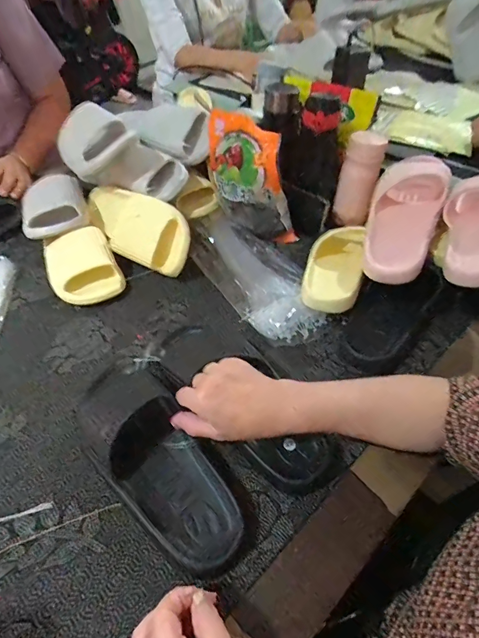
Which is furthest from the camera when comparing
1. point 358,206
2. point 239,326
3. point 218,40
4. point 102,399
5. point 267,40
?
point 267,40

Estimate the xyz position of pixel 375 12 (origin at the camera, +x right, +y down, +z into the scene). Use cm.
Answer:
(48.0, -107.3, 140.3)

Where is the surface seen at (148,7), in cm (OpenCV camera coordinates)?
(-26.6, -91.9, 120.8)

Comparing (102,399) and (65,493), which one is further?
(102,399)

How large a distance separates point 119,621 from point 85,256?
497 mm

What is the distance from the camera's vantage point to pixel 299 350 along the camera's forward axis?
0.536 meters

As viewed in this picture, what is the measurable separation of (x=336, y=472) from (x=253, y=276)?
0.338 m

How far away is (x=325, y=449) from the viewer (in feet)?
1.381

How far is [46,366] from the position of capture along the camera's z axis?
21.19 inches

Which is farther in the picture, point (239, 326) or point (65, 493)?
point (239, 326)

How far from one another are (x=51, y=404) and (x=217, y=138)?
1.621 ft

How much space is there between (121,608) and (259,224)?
1.938 ft

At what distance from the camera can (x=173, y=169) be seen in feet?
2.393

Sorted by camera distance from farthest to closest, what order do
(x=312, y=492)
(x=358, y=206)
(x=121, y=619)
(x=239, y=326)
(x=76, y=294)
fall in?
(x=358, y=206), (x=76, y=294), (x=239, y=326), (x=312, y=492), (x=121, y=619)

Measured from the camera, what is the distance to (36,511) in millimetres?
403

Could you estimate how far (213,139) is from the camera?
2.251ft

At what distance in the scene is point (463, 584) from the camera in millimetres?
265

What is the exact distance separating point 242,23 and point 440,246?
1143mm

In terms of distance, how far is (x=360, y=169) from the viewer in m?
0.688

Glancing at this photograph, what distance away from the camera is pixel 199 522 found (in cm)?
37.1

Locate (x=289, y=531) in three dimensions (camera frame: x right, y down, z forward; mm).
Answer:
(51, 217, 381)

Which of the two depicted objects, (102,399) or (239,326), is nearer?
(102,399)

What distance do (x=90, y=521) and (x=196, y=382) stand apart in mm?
177
